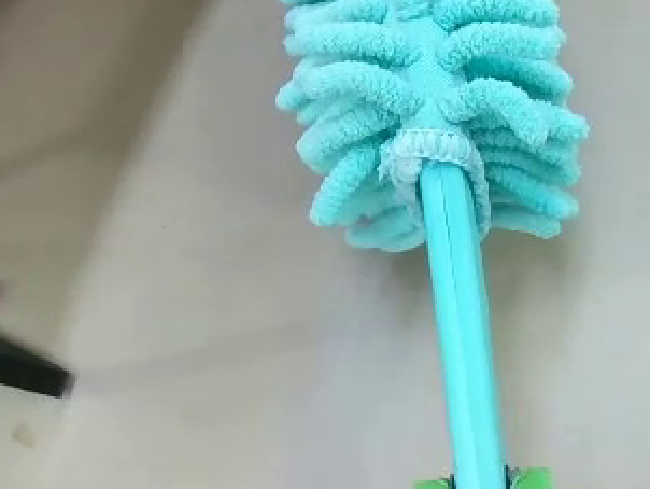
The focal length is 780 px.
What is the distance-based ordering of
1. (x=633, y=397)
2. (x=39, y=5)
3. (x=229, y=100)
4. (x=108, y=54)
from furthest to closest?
(x=39, y=5) > (x=108, y=54) > (x=229, y=100) > (x=633, y=397)

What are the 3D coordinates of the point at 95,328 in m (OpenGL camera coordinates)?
(-0.083, -0.029, -0.274)

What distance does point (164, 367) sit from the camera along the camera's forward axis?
26.1 cm

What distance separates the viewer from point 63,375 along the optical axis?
0.885 feet

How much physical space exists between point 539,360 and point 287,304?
8.3cm

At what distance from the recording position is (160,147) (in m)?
0.289

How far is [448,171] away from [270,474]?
0.133m

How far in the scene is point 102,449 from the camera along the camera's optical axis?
0.259m

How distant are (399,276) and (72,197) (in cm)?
13.5

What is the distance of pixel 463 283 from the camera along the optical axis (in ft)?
0.460

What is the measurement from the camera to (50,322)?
0.281m

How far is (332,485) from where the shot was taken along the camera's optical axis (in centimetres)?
23.3

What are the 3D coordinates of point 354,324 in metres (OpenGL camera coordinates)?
(0.009, -0.025, -0.246)

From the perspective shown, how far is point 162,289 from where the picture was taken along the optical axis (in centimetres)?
27.0

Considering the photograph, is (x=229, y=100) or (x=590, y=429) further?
(x=229, y=100)

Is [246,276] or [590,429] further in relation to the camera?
[246,276]

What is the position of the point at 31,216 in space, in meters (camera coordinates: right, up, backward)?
(-0.118, 0.012, -0.299)

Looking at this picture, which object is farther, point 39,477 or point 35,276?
point 35,276

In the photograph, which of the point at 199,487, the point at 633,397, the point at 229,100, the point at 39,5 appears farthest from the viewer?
the point at 39,5

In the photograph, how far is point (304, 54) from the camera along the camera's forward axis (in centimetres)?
16.2

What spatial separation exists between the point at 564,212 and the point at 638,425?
0.084 m

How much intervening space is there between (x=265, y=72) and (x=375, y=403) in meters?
0.128

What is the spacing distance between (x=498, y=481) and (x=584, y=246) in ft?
0.402
